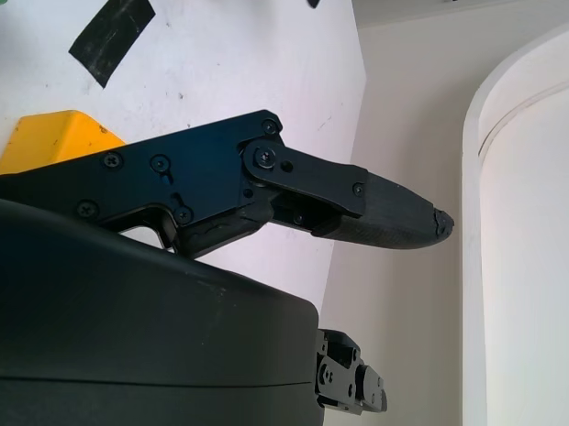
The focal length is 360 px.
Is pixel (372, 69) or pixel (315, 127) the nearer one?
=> Pixel (315, 127) is the nearer one.
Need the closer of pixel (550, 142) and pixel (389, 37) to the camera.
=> The nearer one is pixel (550, 142).
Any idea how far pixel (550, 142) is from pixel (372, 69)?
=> Around 0.495 metres.
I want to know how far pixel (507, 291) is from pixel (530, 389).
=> About 0.179 metres, straight-line.
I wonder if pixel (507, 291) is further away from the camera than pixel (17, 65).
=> yes
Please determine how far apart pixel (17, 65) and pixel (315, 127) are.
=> 0.461 metres
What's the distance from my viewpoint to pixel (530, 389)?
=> The camera is 0.630 metres from pixel (530, 389).
